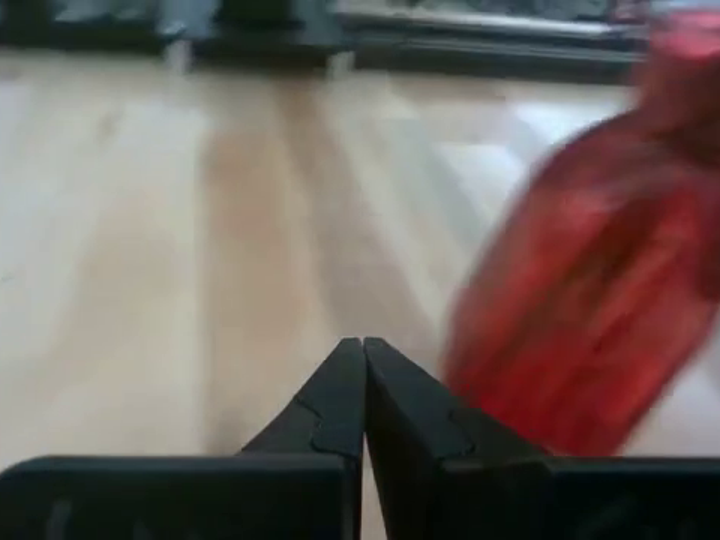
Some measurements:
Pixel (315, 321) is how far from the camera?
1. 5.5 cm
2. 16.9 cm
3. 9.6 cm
2.
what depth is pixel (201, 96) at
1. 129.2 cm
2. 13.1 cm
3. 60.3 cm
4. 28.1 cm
4.
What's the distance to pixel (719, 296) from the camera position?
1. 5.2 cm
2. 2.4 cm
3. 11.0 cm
3.
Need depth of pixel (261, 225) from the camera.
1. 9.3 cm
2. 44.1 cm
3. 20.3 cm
3.
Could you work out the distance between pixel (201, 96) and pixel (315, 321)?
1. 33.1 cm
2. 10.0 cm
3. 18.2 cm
3.
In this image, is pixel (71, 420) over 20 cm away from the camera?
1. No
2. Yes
1.
